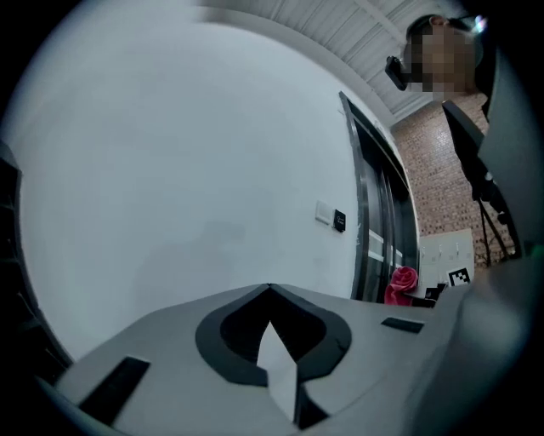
<question>Which is closer to the camera if you compare pixel column 269, row 140 and pixel column 196, row 143?</question>
<answer>pixel column 196, row 143</answer>
<question>Depth order question: does pixel column 351, row 213 come after pixel column 224, row 235 going away from the camera?</question>
<answer>yes</answer>
<question>Estimate depth: pixel column 225, row 272. Give it in meters.</question>
<answer>0.329</answer>
<question>Of the two, pixel column 337, row 282 and pixel column 181, row 158, which one is farther back?</question>
<answer>pixel column 337, row 282</answer>
